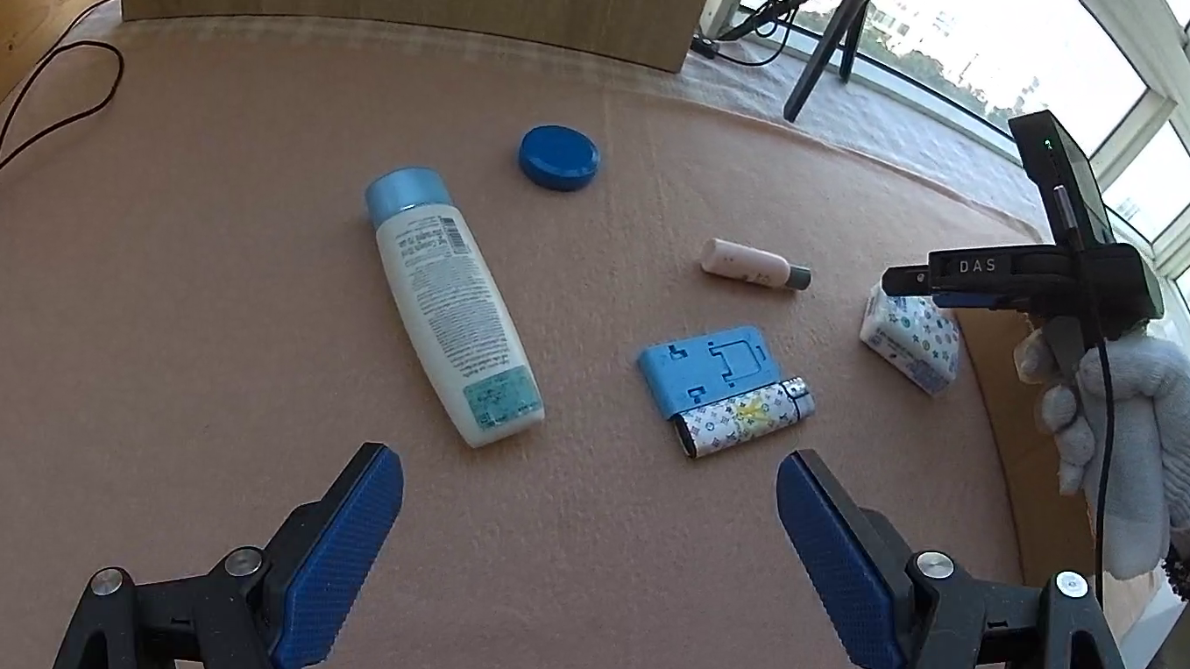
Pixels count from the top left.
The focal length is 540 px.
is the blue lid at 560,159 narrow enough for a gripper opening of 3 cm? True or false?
false
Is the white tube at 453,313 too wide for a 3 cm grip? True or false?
true
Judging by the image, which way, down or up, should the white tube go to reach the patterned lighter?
down
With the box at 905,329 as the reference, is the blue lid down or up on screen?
up
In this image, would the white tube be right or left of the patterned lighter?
left
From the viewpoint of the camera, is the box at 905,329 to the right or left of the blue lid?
right
